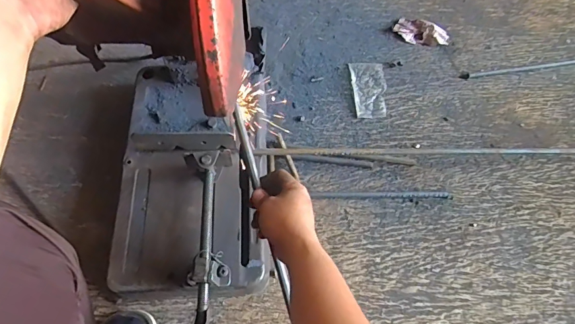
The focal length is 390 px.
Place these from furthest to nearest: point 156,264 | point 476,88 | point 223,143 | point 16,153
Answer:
point 476,88
point 16,153
point 223,143
point 156,264

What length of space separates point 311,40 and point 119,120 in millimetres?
465

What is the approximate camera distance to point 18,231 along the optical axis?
325 millimetres

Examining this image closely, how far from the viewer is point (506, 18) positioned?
0.97 m

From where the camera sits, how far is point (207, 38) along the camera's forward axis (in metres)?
0.34

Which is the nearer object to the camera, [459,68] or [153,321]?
[153,321]

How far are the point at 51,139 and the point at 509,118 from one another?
0.97 metres

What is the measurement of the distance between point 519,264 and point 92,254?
30.96 inches

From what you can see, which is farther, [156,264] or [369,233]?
[369,233]

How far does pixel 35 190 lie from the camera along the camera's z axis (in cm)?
74.7

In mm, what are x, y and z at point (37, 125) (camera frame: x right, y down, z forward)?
(-519, -75, 812)

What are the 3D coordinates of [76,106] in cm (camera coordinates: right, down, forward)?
(-44.9, -11.8, 83.4)

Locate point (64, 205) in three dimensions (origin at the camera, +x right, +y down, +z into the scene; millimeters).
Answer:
(-423, 82, 741)

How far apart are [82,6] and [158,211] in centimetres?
35.2

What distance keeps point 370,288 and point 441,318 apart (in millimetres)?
129

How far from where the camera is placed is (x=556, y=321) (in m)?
0.68

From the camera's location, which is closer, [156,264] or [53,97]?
[156,264]

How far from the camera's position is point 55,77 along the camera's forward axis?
2.795ft

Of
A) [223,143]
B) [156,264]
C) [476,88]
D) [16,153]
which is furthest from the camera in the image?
[476,88]

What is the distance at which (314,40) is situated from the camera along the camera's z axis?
922mm

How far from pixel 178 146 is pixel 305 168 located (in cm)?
24.7

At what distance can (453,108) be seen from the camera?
850 mm

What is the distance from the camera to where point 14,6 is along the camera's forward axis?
248mm
